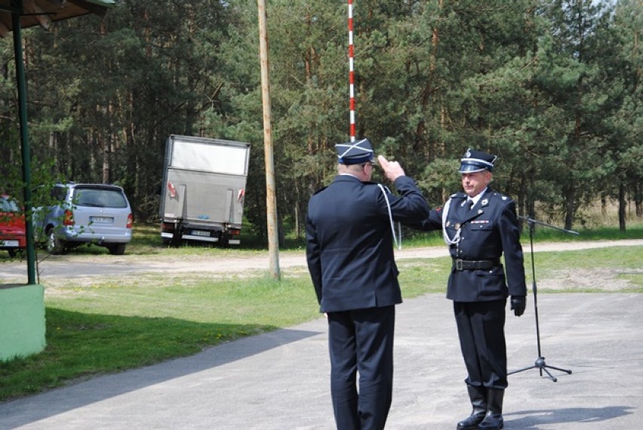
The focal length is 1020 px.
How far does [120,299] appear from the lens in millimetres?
16172

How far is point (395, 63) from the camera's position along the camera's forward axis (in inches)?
1479

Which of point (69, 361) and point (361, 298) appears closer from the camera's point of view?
point (361, 298)

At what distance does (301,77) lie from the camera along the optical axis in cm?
3981

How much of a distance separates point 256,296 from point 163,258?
1020cm

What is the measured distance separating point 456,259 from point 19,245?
48.5 feet

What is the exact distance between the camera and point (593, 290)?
1836 cm

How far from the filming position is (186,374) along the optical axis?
31.2 feet

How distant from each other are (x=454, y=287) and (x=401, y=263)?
17165mm

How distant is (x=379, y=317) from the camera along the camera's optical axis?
19.6ft

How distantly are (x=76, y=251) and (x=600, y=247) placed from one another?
14905 mm

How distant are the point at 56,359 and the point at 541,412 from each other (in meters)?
5.23

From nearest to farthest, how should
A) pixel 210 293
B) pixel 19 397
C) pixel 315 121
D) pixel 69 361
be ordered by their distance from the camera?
pixel 19 397 < pixel 69 361 < pixel 210 293 < pixel 315 121

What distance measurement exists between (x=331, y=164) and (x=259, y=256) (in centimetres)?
990

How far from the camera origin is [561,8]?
1934 inches

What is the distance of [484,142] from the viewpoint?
41.1 m

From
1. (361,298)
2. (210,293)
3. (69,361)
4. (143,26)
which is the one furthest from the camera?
(143,26)

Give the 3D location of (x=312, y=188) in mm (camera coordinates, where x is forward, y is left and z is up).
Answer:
(40375, 343, 1028)

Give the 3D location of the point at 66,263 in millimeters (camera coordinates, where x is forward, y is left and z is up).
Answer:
(24406, 6081, -1162)

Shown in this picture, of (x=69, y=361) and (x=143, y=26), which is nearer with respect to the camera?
(x=69, y=361)

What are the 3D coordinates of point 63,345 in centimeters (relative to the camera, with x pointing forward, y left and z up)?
(1127, 284, -143)

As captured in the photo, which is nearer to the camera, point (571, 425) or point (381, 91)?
point (571, 425)

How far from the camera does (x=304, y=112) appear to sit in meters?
37.1
